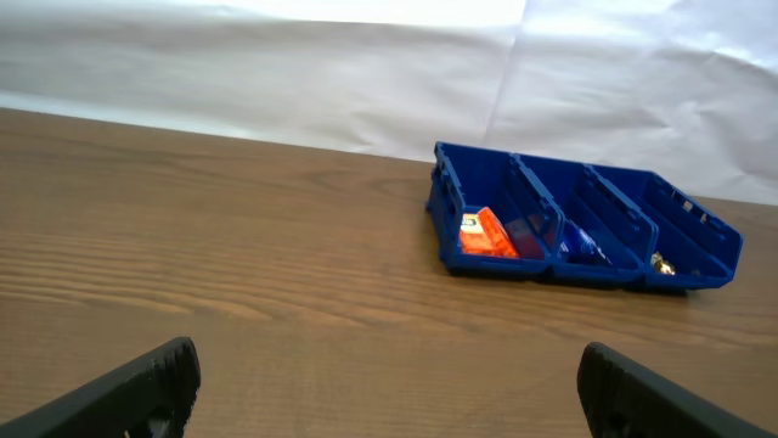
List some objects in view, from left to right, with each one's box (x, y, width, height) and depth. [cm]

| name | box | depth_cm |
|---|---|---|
| blue plastic storage bin | [427, 142, 315, 146] | 38.0 |
| orange snack packet | [460, 207, 59, 51] | 43.0 |
| blue snack packet | [560, 220, 51, 46] | 41.6 |
| gold wrapped candy | [650, 252, 26, 23] | 43.9 |

